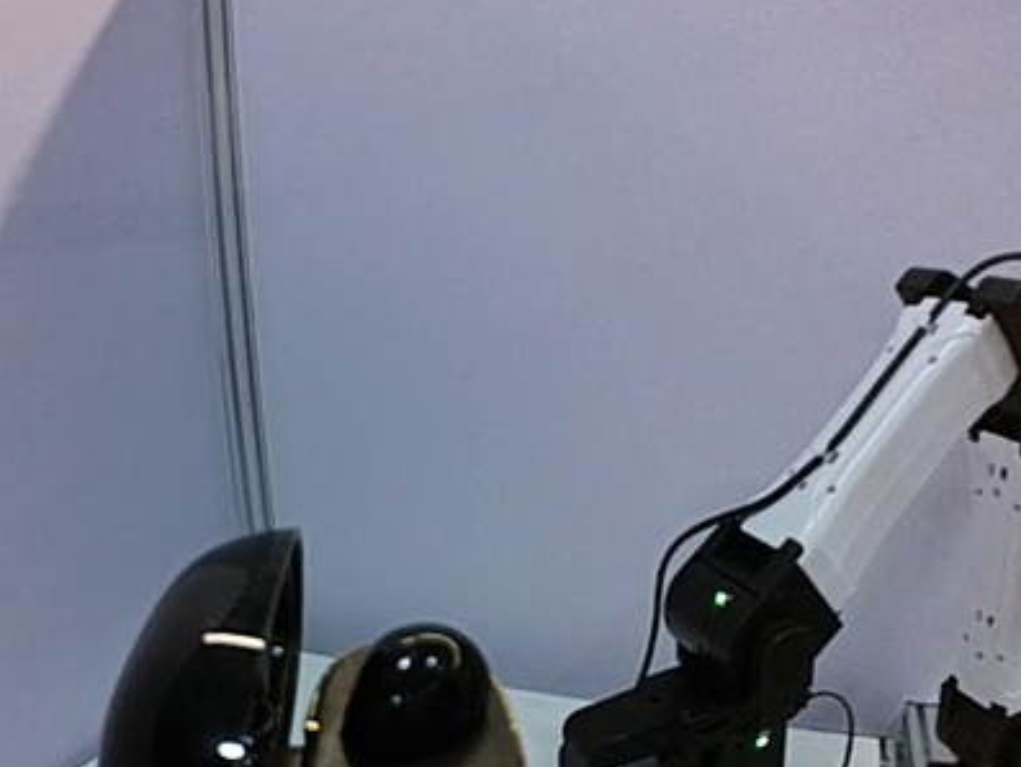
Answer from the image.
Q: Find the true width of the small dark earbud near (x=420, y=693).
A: 1.4 centimeters
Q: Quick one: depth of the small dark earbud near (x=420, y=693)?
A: 8.9 centimeters
